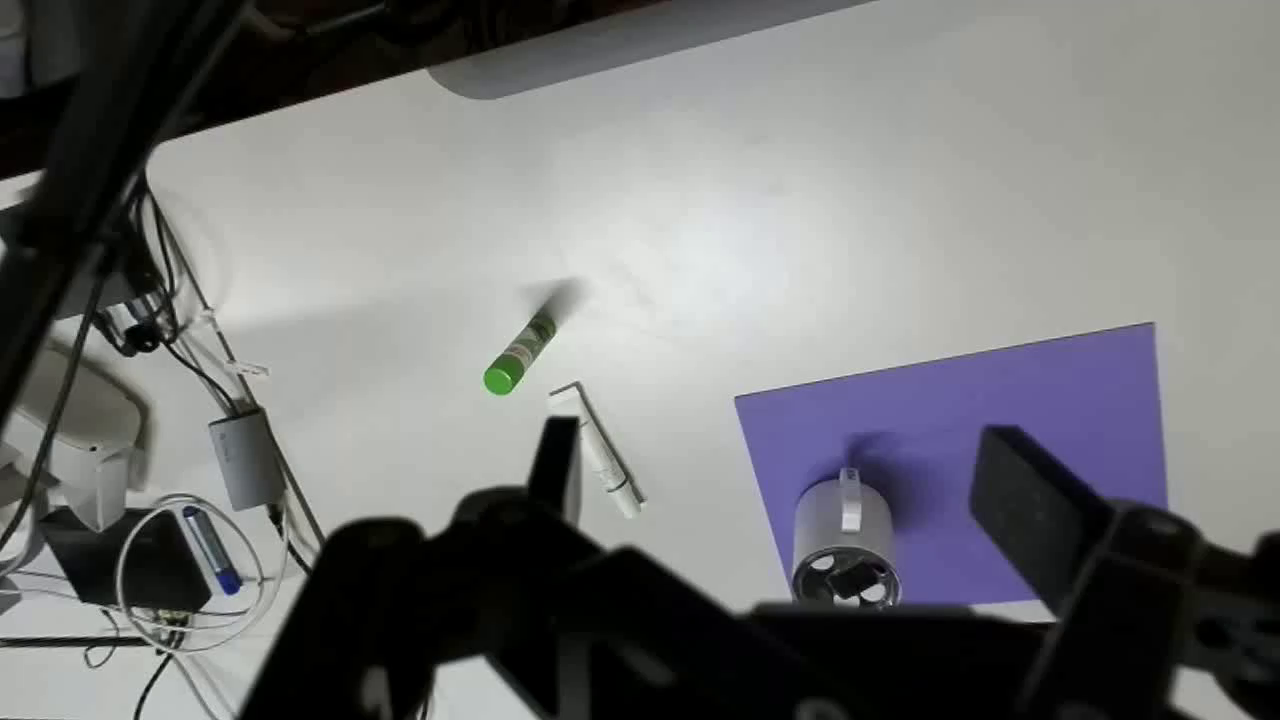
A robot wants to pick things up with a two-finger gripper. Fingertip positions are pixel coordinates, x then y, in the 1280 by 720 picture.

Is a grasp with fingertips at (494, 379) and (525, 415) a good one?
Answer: No

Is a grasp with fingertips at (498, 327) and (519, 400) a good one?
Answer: Yes

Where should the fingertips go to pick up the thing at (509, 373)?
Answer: [[500, 334], [522, 393]]

